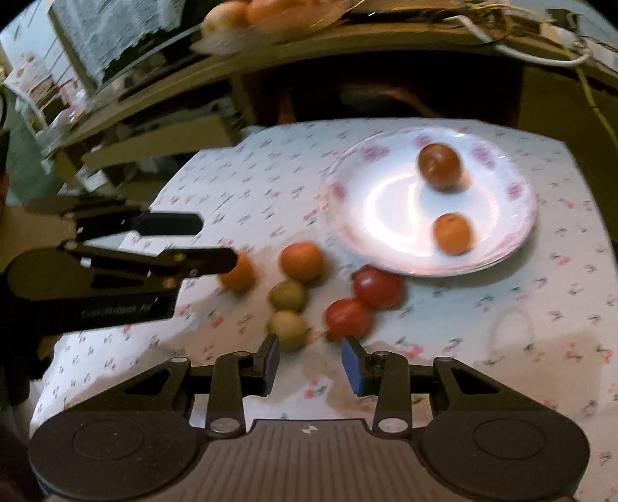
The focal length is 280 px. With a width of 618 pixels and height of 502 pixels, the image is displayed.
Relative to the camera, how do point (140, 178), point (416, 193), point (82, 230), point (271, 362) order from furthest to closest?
point (140, 178)
point (416, 193)
point (82, 230)
point (271, 362)

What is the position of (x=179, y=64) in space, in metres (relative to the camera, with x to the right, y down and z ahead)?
(-0.301, -0.477, 0.477)

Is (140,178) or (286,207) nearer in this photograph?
(286,207)

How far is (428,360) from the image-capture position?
16.6cm

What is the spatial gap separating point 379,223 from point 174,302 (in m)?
0.17

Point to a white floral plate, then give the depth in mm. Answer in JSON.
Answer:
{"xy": [386, 216], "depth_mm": 237}

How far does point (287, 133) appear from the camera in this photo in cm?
38.0

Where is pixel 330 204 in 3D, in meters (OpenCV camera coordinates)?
(0.016, -0.056, 0.233)

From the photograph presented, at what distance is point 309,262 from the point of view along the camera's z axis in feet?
0.69

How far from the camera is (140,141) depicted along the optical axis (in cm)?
48.8

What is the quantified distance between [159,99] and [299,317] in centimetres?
44.1

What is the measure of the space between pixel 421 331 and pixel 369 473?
0.496 feet

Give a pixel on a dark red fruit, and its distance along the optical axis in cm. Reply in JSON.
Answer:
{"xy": [439, 165], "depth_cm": 21.2}

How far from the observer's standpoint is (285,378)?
0.617ft

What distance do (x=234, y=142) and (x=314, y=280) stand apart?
11.88 inches

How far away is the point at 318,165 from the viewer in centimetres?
31.6

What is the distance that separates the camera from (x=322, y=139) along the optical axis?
348 mm

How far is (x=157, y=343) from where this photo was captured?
0.23 meters

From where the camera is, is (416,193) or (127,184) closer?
(416,193)

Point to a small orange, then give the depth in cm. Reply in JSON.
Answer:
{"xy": [453, 234], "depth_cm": 18.2}
